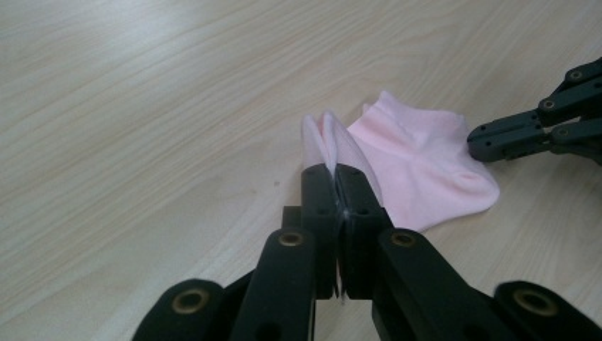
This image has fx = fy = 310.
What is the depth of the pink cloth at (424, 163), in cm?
20.7
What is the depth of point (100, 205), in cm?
17.2
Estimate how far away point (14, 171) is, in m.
0.173
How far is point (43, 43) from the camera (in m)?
0.211
